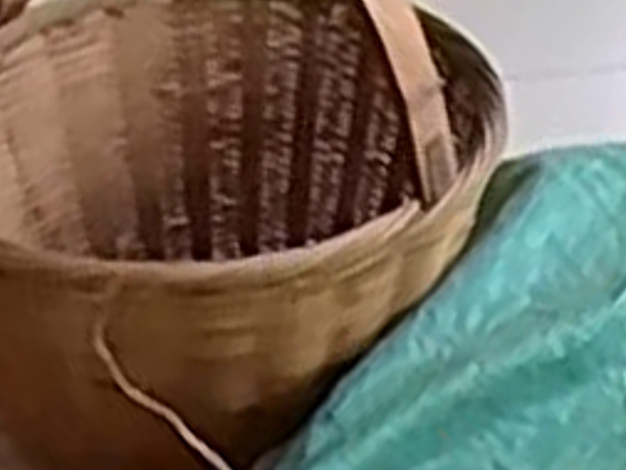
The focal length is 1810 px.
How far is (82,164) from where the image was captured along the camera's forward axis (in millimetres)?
1428

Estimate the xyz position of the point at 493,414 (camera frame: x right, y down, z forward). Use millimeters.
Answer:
(110, 109, 1106)

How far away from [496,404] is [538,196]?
204 millimetres

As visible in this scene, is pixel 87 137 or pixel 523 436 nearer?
pixel 523 436

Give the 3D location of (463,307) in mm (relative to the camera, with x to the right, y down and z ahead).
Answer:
(97, 47, 1171)

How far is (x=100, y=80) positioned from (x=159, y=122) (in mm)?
64

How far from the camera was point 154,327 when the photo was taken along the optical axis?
1094 millimetres

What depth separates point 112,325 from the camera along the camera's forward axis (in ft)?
3.549

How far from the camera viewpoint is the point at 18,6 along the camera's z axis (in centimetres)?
133.8

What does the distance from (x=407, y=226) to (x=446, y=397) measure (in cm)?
11.3

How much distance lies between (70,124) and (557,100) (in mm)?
957

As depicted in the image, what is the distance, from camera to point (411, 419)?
1.086m

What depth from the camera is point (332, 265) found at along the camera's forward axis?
111.9 centimetres

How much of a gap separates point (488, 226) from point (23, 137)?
0.373m

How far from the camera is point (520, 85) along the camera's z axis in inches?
86.51

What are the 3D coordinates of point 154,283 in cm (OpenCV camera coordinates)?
(-9.4, 2.8, 107.4)

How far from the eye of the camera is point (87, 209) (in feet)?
4.759

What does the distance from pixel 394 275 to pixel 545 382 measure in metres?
0.116

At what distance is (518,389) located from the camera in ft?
3.655
